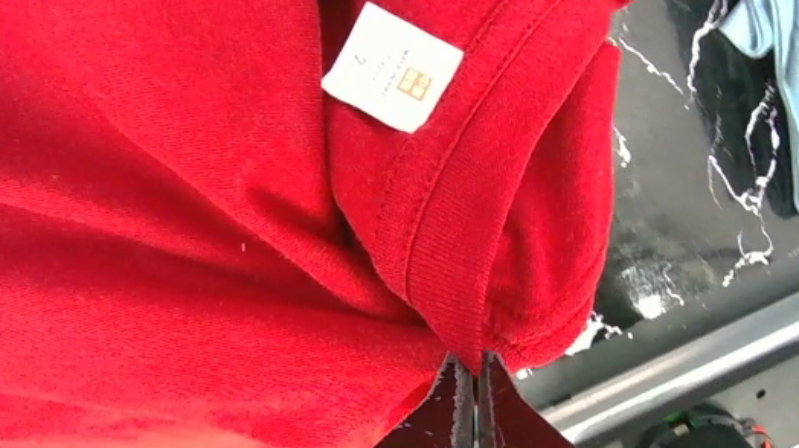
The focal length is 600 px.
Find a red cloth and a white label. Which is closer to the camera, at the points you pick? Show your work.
Red cloth: pixel (241, 268), depth ~ 18.7 cm
White label: pixel (394, 69), depth ~ 16.0 cm
Compare the depths: 16.0 < 18.7
Answer: white label
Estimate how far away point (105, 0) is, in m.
0.146
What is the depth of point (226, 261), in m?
0.185
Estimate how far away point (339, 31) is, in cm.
16.9
